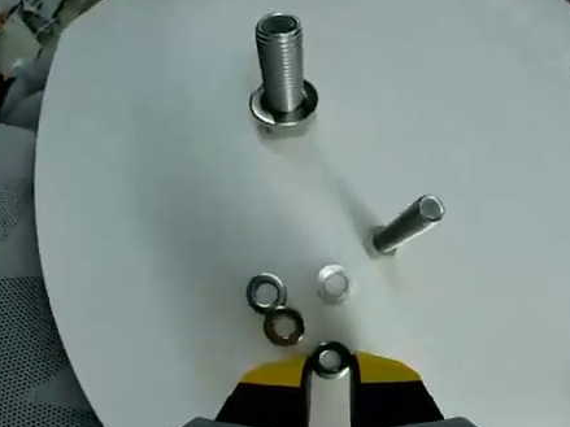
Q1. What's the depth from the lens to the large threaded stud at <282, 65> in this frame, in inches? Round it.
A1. Approx. 4in.

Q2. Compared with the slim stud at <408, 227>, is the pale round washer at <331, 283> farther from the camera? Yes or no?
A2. Yes.

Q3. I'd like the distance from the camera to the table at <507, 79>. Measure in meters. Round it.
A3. Approx. 0.16m.

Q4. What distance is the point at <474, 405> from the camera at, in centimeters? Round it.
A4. Approx. 10cm.

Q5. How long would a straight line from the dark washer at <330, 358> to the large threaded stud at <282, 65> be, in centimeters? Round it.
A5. Approx. 14cm.

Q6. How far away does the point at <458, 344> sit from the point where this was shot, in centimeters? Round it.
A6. Approx. 11cm.

